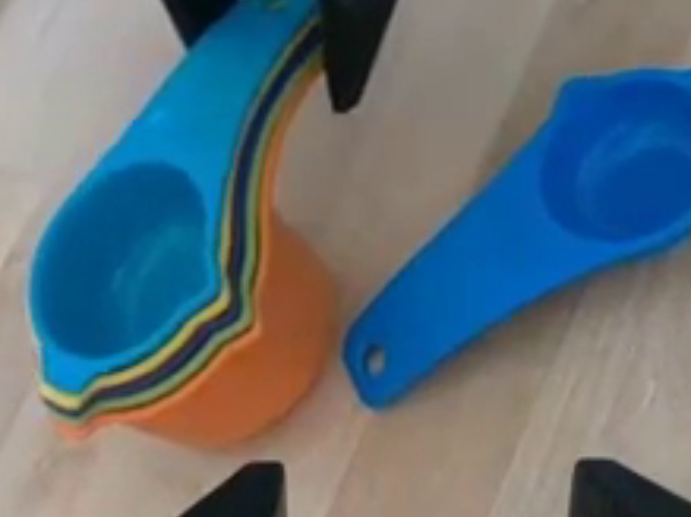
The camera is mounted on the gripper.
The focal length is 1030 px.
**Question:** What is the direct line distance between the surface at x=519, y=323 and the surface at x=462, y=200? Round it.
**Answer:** Close to 5 centimeters.

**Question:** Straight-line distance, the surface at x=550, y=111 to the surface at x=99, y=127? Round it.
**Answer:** Best guess: 19 centimeters.

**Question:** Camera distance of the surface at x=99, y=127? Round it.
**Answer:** Looks like 42 centimeters.

